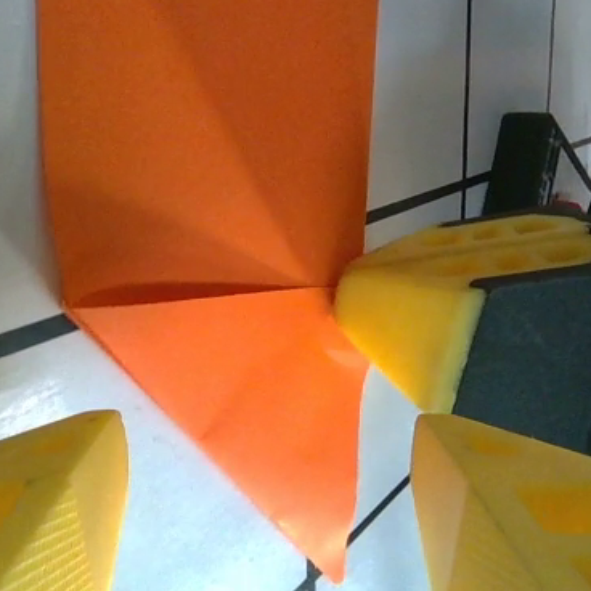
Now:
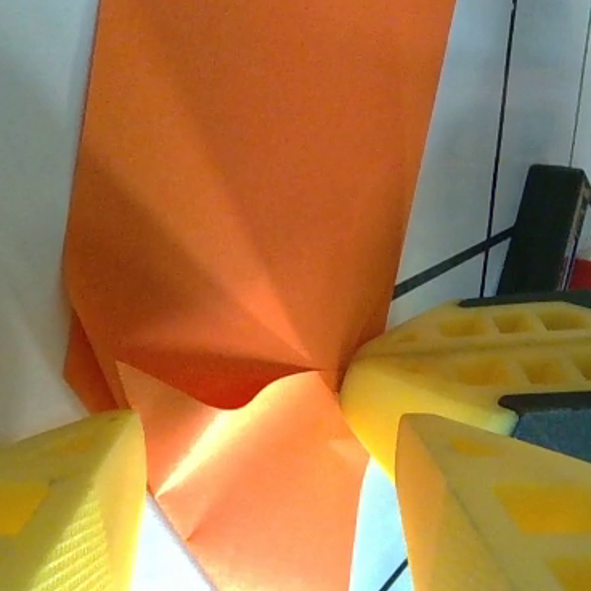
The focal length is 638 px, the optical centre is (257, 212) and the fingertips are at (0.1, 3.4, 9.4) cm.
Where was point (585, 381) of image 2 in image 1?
[547, 262]
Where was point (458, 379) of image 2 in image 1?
[435, 274]
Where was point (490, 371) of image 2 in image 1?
[464, 265]
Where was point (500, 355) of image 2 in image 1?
[473, 255]
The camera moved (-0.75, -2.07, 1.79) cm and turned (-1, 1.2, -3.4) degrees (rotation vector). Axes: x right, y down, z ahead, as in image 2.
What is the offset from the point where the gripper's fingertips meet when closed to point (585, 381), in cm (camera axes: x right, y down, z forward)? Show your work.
In image 1: (547, 262)
Lens distortion: small
With the camera's turn undone = (547, 262) rotated by (1, -1.2, 3.4) degrees = (528, 267)
Parallax in y = 267 − 381 = -114 px
Pixels from centre = 267 − 212 = 55 px
Depth = (focal length × move down − pixels from centre × move ahead) ÷ parallax = (638 × (-2.07) − 55 × 1.79) ÷ (-114) = (-1320.66 − 98.45) ÷ (-114) = -1419.11 ÷ (-114) = 12.4 cm
Right of the camera = (x − centre x) × depth ÷ focal length = (585 − 257) × 12.4 ÷ 638 = 6.4 cm
Down from the camera = (y − centre y) × depth ÷ focal length = (381 − 212) × 12.4 ÷ 638 = 3.3 cm
From the fingertips = (right, down, depth) − fingertips = (6.4, 3.3, 12.4) − (0.1, 3.4, 9.4) = (6.3, -0.1, 3.0) cm
Between the fingers? no
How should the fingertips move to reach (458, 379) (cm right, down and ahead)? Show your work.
In image 1: (435, 274)
Lens distortion: small
With the camera's turn undone = (435, 274) rotated by (1, -1.2, 3.4) degrees = (417, 272)
Parallax in y = 272 − 379 = -107 px
Pixels from centre = 272 − 212 = 60 px
Depth = (focal length × move down − pixels from centre × move ahead) ÷ parallax = (638 × (-2.07) − 60 × 1.79) ÷ (-107) = (-1320.66 − 107.4) ÷ (-107) = -1428.06 ÷ (-107) = 13.3 cm
Right of the camera = (x − centre x) × depth ÷ focal length = (458 − 257) × 13.3 ÷ 638 = 4.2 cm
Down from the camera = (y − centre y) × depth ÷ focal length = (379 − 212) × 13.3 ÷ 638 = 3.5 cm
From the fingertips = (right, down, depth) − fingertips = (4.2, 3.5, 13.3) − (0.1, 3.4, 9.4) = (4.1, 0.1, 3.9) cm
Between the fingers? no
